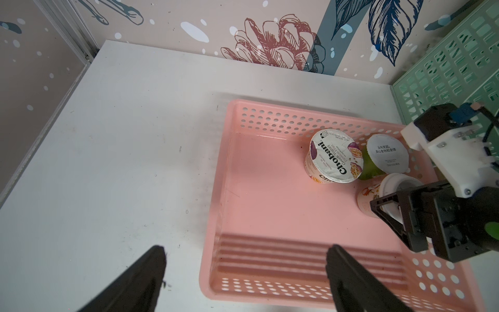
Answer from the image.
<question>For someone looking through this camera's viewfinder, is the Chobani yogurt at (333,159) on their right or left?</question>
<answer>right</answer>
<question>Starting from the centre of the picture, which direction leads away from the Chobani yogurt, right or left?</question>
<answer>left</answer>
